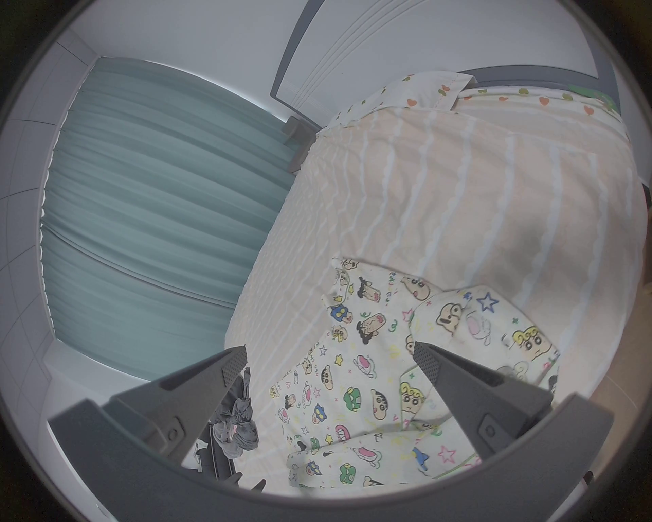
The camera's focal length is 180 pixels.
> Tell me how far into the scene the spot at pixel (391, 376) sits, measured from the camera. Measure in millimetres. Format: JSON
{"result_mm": 235}
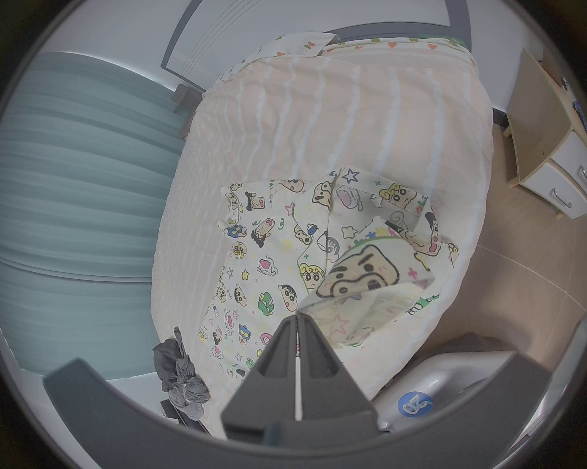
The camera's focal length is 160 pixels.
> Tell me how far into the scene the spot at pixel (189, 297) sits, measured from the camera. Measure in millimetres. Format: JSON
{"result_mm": 531}
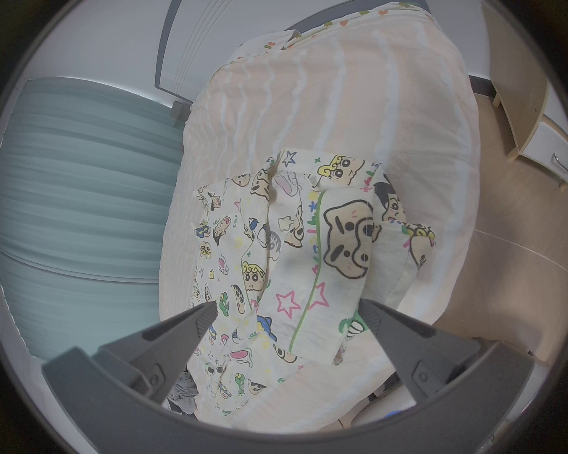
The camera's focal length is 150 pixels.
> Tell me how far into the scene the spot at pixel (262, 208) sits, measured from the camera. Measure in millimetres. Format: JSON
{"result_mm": 209}
